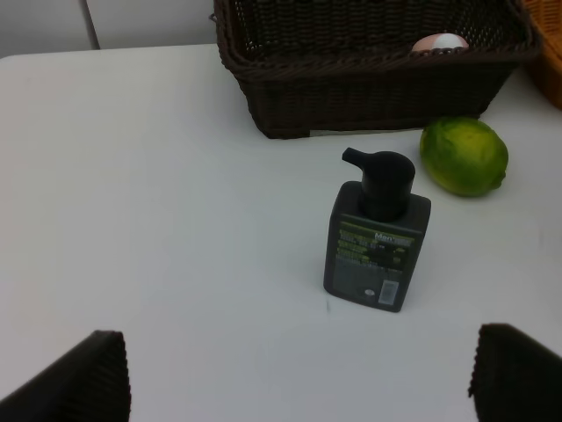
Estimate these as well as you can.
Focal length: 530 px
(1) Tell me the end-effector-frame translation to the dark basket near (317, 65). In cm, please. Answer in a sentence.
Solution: 2.6 cm to the right, 1.4 cm up and 36.8 cm forward to get there.
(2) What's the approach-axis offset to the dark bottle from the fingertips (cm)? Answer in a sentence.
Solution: That'd be 21.5 cm.
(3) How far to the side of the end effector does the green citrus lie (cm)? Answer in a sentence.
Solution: I'd say 15.3 cm to the right.
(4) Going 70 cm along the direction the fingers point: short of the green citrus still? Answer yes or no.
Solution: no
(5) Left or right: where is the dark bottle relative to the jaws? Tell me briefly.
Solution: Right.
